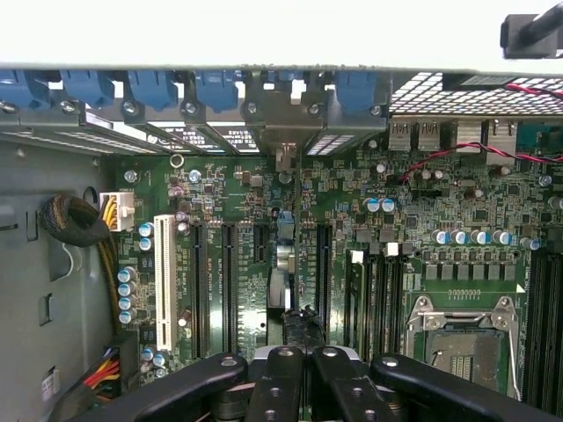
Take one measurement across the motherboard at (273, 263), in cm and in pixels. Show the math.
True size ≈ 27.3 cm
Edge pixels: (120, 257), (529, 274)
Size in the image = sqrt((529 - 120)^2 + (274 - 257)^2) = 409 px
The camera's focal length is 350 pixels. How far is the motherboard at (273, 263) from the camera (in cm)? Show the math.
Distance from the camera = focal length * true size / size in the image = 350 * 27.3 / 409 = 23.4 cm
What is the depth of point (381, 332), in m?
0.231
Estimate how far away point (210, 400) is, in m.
0.092
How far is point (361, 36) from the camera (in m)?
0.073
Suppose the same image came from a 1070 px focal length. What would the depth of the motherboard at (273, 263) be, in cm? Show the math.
Distance from the camera = focal length * true size / size in the image = 1070 * 27.3 / 409 = 71.4 cm
